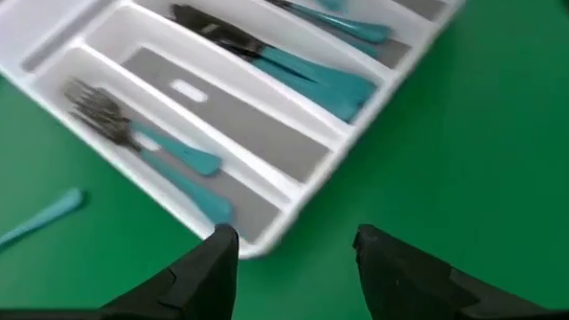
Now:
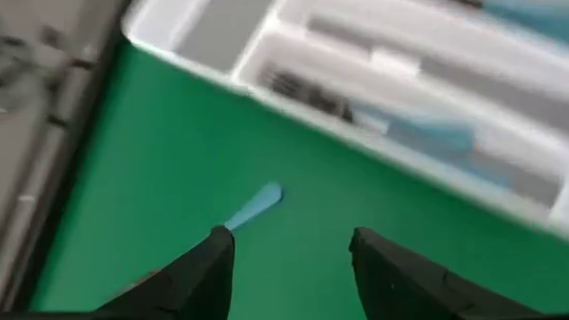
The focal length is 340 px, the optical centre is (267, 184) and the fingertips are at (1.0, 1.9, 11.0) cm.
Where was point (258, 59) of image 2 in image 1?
[64, 74]
